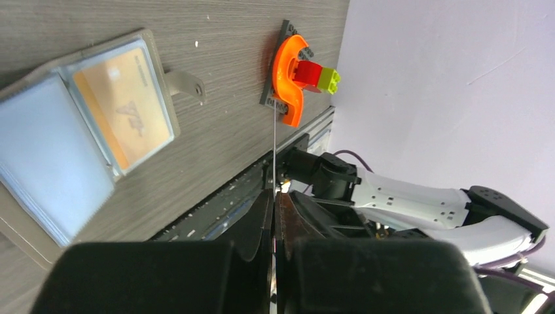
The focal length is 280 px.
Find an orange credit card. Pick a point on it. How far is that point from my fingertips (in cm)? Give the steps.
Where the fingertips would meet: pixel (271, 192), depth ≈ 14.9 cm
Orange credit card: pixel (114, 83), depth ≈ 20.2 cm
Ahead = object depth - fingertip depth = 20.2 - 14.9 = 5.3 cm
Right of the fingertips ≈ -11.4 cm
Down from the fingertips ≈ -7.2 cm
Straight-line distance = √(ahead² + right² + down²) = √(5.3² + (-11.4)² + (-7.2)²) = 14.5 cm
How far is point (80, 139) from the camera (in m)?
0.19
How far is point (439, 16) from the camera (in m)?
0.61
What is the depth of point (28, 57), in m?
0.16
